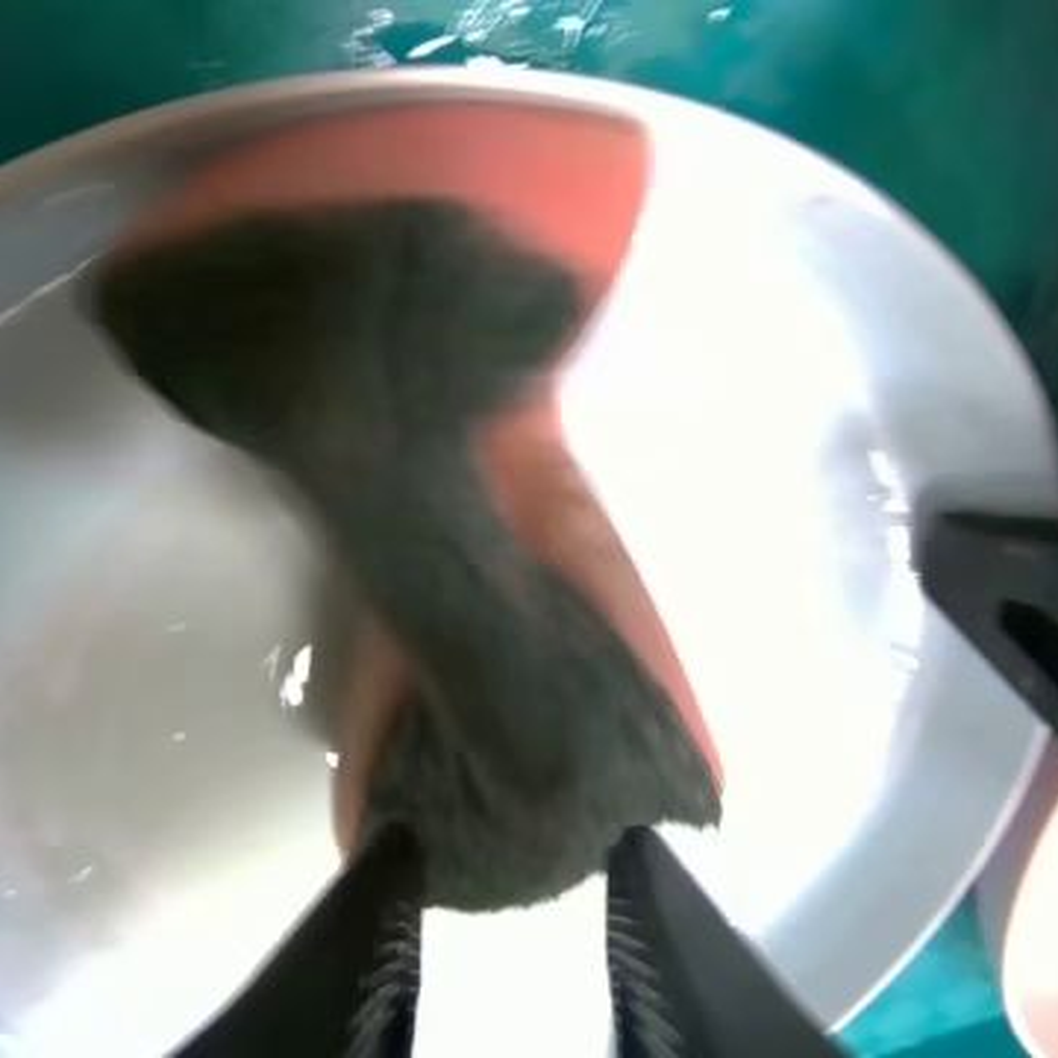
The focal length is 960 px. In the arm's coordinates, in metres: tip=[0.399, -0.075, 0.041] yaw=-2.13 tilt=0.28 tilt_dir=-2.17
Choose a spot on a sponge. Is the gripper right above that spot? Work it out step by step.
Sponge: at (454, 559)
Where the gripper would land: (450, 707)
Offset right in the image ≈ 0.003 m
Offset up in the image ≈ 0.016 m
Image right, in the arm's axes = (cos(yaw), sin(yaw)) = (cos(-2.13), sin(-2.13)) = (-0.531, -0.848)
Image up, in the arm's axes = (-sin(yaw), cos(yaw)) = (0.848, -0.531)
Move = offset right * image right + offset up * image up = 0.003 * (-0.531, -0.848) + 0.016 * (0.848, -0.531) = (0.012, -0.011) m
New position = tip + move = (0.399, -0.075) + (0.012, -0.011) = (0.411, -0.086) m
Length of the move = sqrt(0.012^2 + (-0.011)^2) = 0.016 m
Lined up (within 0.02 m)? 0.016 < 0.02, so yes
